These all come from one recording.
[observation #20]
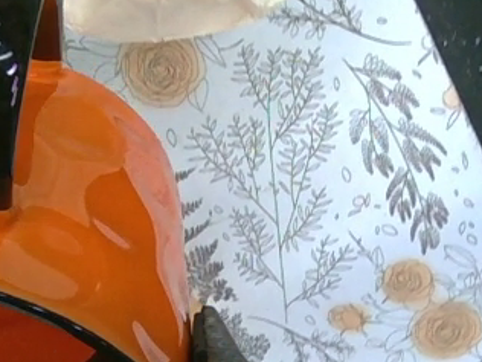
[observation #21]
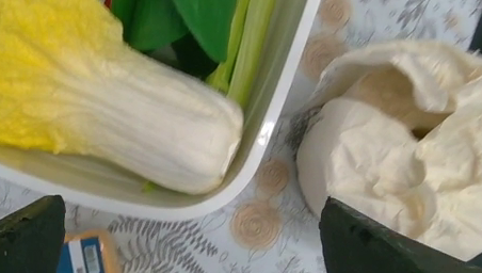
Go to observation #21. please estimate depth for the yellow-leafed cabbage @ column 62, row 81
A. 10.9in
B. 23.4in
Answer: A
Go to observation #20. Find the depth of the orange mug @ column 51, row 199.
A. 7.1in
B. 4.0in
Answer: B
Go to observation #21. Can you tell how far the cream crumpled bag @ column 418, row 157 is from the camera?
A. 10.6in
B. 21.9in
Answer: A
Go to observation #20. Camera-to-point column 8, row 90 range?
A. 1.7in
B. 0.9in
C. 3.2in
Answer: C
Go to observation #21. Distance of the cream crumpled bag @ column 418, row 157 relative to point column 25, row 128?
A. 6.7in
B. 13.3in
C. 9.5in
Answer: C
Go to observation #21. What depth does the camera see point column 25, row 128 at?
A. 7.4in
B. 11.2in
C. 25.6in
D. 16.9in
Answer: B
